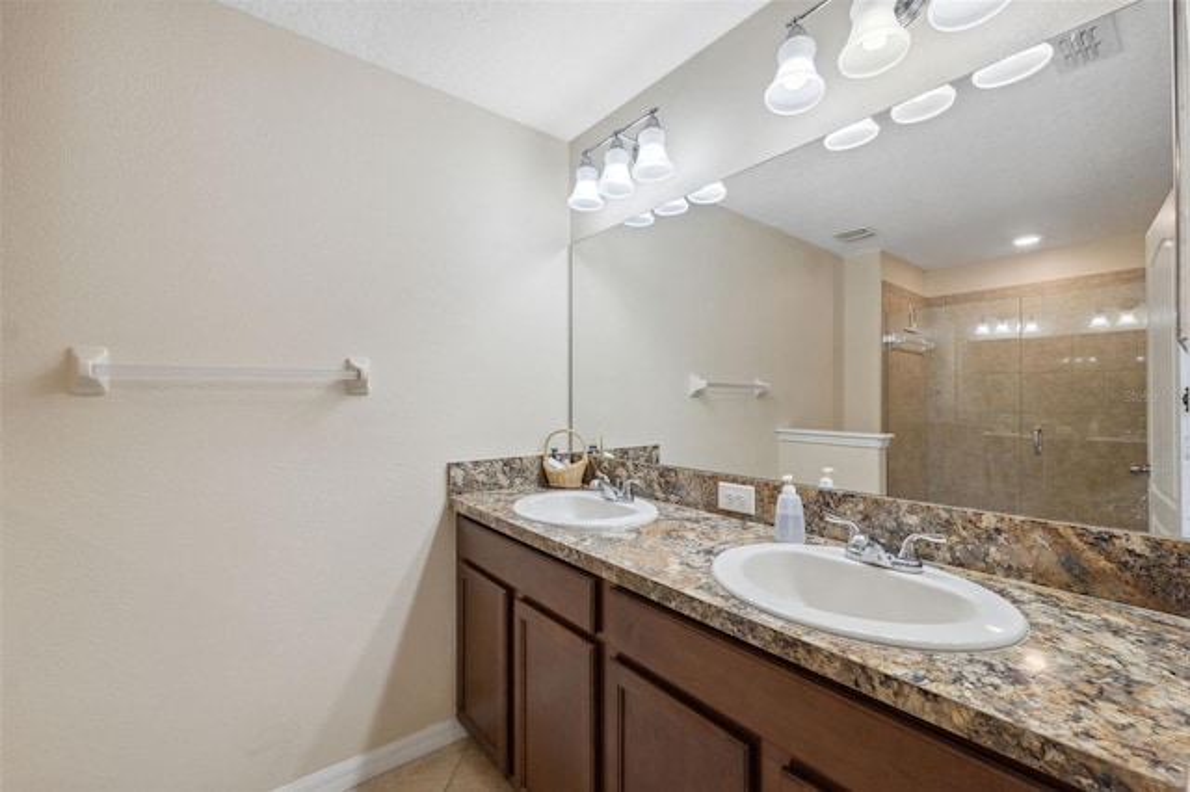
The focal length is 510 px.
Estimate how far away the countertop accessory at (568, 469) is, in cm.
204.9
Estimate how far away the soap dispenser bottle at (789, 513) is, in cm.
129.0
